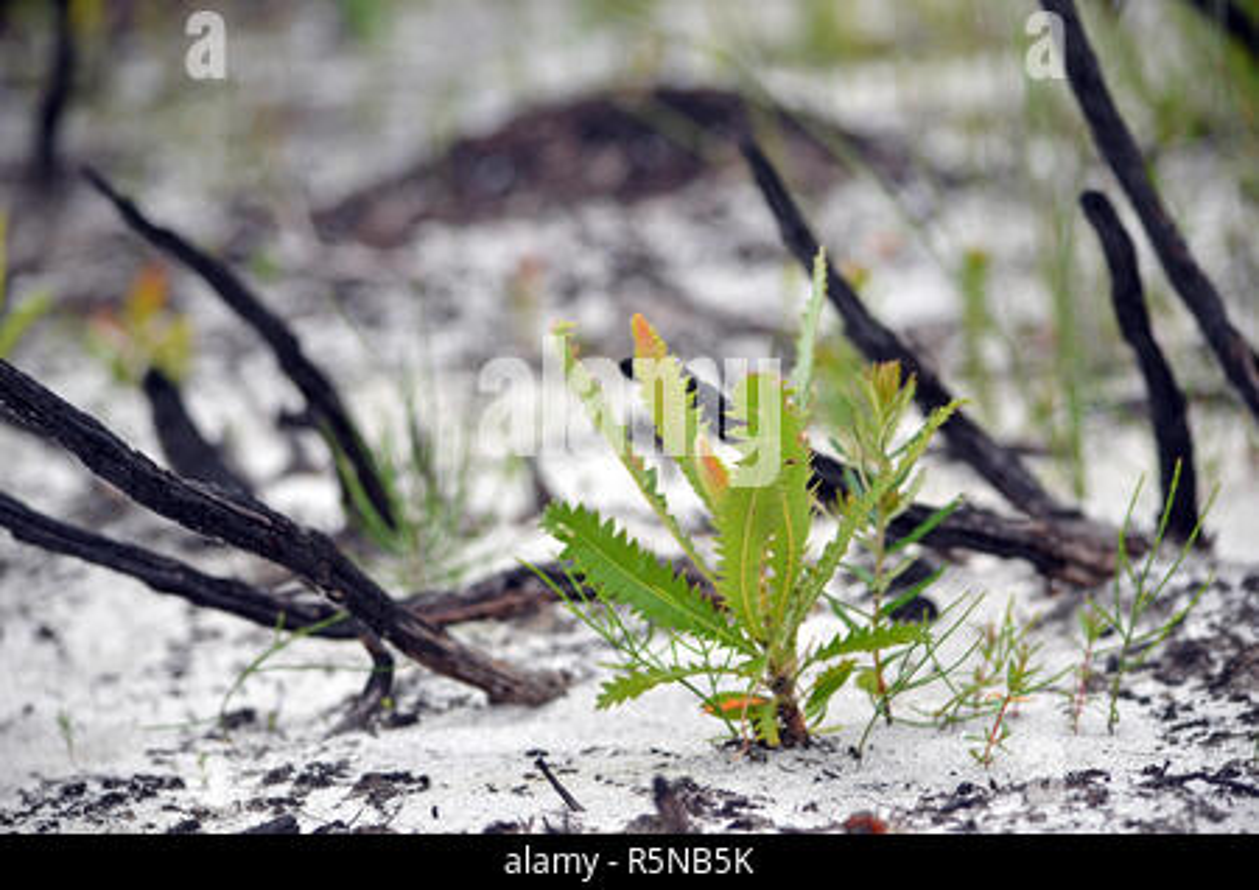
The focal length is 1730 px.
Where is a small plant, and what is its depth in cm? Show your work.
Pixel: (751, 544)
Edge pixels: (740, 729), (818, 264)
Size in the image = √((818 - 740)² + (729 - 264)²) = 471 px
Physical size ≈ 20.0 cm
Depth = focal length · physical size / size in the image = 1730 · 20.0 / 471 = 73.5 cm
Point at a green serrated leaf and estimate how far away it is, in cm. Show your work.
Pixel: (622, 446)
Edge pixels: (555, 328), (709, 580)
Size in the image = √((709 - 555)² + (580 - 328)²) = 295 px
Physical size ≈ 12.6 cm
Depth = focal length · physical size / size in the image = 1730 · 12.6 / 295 = 73.9 cm
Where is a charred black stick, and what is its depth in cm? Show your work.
Pixel: (899, 351)
Edge pixels: (742, 144), (1039, 516)
Size in the image = √((1039 - 742)² + (516 - 144)²) = 476 px
Physical size ≈ 25.3 cm
Depth = focal length · physical size / size in the image = 1730 · 25.3 / 476 = 92.0 cm
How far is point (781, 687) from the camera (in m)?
0.752
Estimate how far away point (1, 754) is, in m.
0.867
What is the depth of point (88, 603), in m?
1.044
